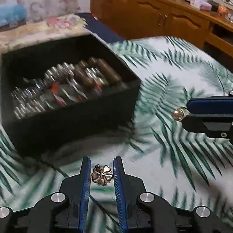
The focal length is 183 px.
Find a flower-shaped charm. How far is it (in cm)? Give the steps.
Location: (101, 175)
Opposite edges: (100, 185), (103, 165)
Size in the image = √((103 - 100)² + (185 - 165)²) = 20 px
Real size ≈ 1.5 cm
Distance from the camera = focal length × real size / size in the image = 183 × 1.5 / 20 = 13.7 cm
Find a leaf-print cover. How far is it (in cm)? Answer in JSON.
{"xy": [177, 182], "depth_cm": 15.8}
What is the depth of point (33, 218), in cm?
6.3
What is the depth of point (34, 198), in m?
0.141
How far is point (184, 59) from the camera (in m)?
0.323
